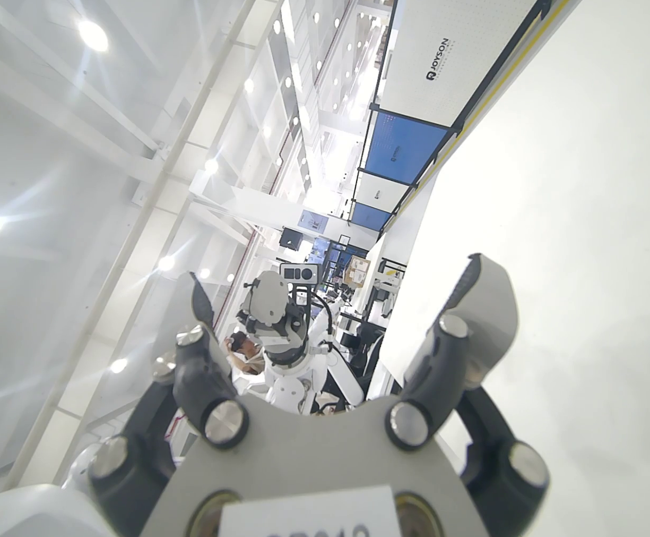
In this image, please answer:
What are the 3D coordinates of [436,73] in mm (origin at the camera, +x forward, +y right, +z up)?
(2244, 1095, 1914)

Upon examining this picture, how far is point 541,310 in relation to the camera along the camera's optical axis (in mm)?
214

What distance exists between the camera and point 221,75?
605.2 cm

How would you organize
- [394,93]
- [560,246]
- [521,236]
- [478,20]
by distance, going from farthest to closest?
1. [394,93]
2. [478,20]
3. [521,236]
4. [560,246]

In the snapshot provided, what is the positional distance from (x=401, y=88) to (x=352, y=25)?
8309 millimetres

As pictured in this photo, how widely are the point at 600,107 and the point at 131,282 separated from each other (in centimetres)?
743.5

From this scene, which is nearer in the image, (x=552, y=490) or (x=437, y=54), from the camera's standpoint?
(x=552, y=490)

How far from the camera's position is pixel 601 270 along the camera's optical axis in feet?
0.571

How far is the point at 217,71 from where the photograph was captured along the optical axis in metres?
6.019

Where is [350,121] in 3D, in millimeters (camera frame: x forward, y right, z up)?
(8132, 942, 5190)

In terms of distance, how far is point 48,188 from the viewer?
161.35 inches

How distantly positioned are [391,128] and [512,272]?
3401mm

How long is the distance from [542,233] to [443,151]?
3.532 meters

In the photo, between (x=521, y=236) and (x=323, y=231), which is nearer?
(x=521, y=236)

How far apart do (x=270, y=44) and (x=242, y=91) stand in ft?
6.021

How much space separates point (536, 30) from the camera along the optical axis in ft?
5.637

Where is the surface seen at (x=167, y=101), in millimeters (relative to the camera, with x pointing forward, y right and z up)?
(5732, -3892, 4174)

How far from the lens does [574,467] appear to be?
5.96 inches

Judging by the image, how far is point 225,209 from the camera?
6.396m

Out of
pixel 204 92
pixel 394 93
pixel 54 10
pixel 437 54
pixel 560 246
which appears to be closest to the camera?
pixel 560 246

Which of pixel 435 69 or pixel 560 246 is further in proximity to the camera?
pixel 435 69

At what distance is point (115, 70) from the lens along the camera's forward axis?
4488 mm

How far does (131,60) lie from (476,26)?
20.867 ft
